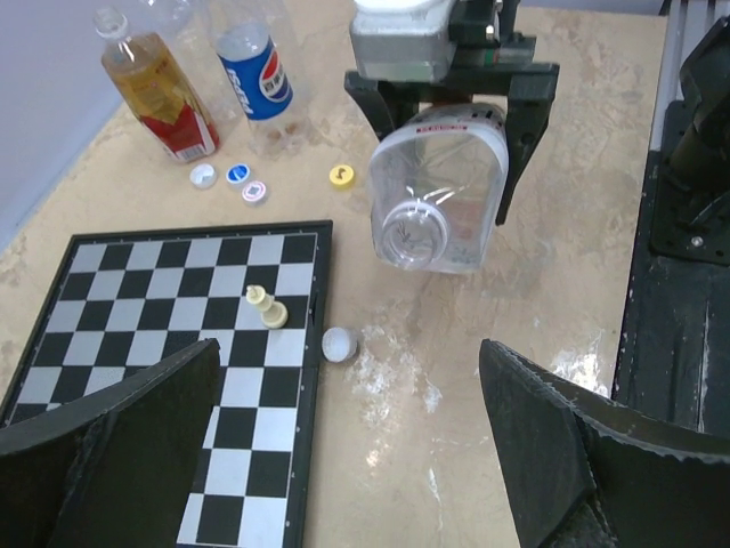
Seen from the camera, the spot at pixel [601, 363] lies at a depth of 15 inches.
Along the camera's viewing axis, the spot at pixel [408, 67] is 8 inches out.
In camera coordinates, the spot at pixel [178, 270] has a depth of 19 inches.
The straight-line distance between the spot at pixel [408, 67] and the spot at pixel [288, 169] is 15 inches.
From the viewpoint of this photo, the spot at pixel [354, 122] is 22 inches away.
